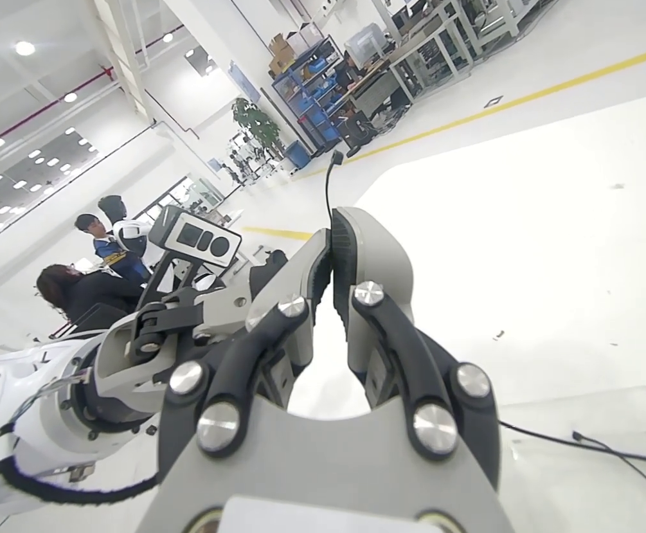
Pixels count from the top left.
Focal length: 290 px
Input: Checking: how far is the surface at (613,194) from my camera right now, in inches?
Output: Depth: 11.0 in.
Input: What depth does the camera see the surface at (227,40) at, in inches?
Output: Looks like 152.2 in.
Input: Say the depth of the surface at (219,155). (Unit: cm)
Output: About 673.2 cm from the camera.
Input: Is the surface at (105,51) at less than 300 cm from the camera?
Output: No.
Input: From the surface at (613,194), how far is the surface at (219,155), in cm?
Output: Best guess: 753.2 cm.
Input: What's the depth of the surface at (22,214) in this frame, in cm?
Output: Close to 581.7 cm.
